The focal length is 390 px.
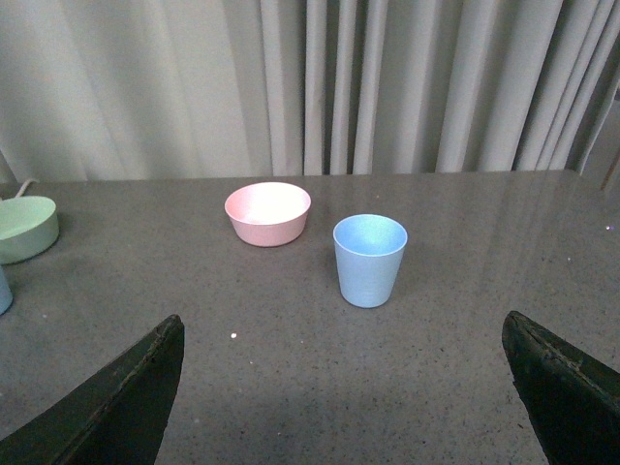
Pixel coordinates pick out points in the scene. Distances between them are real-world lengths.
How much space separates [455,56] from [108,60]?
1.838ft

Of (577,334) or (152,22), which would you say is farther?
(152,22)

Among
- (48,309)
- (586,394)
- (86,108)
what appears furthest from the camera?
(86,108)

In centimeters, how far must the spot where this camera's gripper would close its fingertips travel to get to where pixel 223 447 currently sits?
25.6

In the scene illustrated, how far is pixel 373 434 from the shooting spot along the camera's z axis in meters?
0.307

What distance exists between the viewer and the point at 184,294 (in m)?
0.451

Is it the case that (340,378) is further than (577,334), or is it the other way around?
(577,334)

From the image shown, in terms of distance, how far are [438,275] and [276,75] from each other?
0.390 m

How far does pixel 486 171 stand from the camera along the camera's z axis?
739 millimetres

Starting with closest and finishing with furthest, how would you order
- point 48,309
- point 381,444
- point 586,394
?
1. point 586,394
2. point 381,444
3. point 48,309

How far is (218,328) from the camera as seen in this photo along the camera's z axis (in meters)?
0.404

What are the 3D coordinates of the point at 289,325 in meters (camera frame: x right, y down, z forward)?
(-0.022, 0.093, 0.408)

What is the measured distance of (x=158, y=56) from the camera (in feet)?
2.015

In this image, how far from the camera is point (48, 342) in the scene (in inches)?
15.40

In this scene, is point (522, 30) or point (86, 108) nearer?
point (522, 30)

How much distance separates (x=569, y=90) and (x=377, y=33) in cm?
33.7

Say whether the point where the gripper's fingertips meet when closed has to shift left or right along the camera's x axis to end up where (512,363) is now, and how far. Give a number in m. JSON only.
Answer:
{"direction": "right", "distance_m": 0.043}

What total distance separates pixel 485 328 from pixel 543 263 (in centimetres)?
16.1

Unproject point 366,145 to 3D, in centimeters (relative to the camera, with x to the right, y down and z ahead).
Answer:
(10.0, -16.3, 68.7)

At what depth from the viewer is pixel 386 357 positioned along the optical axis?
370 mm

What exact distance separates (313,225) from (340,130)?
0.642ft

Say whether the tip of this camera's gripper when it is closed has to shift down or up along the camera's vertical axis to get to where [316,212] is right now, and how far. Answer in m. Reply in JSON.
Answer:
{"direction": "up", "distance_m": 0.061}

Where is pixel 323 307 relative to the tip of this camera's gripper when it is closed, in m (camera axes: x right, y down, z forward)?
(0.006, 0.056, 0.329)

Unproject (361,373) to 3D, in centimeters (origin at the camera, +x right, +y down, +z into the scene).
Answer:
(4.8, 12.6, 35.5)

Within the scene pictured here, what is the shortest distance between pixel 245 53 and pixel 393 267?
423 millimetres

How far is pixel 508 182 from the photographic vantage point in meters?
0.701

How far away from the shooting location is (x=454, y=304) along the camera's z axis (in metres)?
0.431
